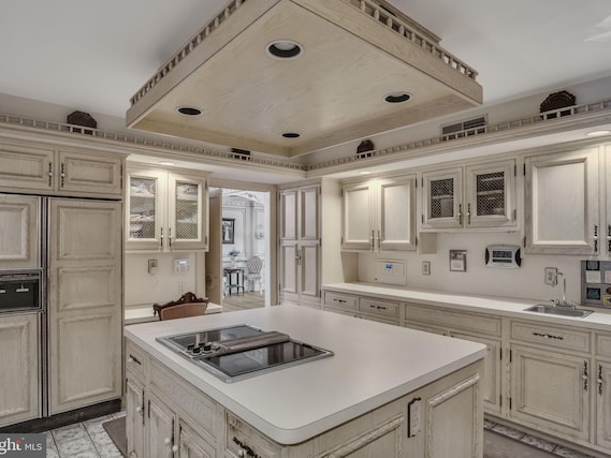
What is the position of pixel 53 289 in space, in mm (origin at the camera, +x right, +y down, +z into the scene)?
(-1892, 452, 2909)

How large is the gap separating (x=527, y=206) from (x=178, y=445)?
9.47 feet

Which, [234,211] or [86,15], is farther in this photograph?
[234,211]

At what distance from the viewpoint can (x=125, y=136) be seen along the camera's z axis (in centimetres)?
326

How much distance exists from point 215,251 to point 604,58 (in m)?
3.94

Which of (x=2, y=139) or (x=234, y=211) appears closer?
(x=2, y=139)

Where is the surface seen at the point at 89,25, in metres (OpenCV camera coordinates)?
(-1.08, -1.02, 1.93)

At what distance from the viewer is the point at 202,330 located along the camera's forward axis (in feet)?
7.12

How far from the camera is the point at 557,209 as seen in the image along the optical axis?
283cm

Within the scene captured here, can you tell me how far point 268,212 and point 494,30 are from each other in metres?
3.55

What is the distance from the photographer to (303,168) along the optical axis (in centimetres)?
446

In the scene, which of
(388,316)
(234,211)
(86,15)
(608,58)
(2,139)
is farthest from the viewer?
(234,211)

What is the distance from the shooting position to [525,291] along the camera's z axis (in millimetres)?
3209

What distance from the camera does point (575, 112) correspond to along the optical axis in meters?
2.55

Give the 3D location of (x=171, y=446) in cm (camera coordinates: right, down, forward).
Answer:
(-60, 97, 172)

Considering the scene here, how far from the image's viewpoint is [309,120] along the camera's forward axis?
5.61 feet

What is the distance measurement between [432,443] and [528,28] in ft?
6.69

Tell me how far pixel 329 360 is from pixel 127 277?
2.82 m

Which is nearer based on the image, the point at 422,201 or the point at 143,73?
the point at 143,73

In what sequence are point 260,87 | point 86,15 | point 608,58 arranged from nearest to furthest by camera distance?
point 260,87, point 86,15, point 608,58

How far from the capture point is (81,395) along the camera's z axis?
119 inches

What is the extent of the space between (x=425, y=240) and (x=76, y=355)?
318 centimetres

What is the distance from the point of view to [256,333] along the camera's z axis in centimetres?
210
